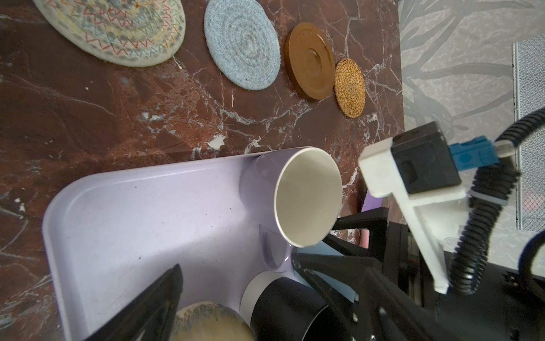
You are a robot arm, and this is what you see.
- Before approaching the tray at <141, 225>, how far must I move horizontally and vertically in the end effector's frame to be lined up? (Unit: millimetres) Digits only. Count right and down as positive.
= (-117, 32)
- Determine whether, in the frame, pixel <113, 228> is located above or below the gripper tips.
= above
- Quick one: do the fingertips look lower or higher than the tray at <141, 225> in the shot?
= lower
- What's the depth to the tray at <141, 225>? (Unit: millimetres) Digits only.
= 173
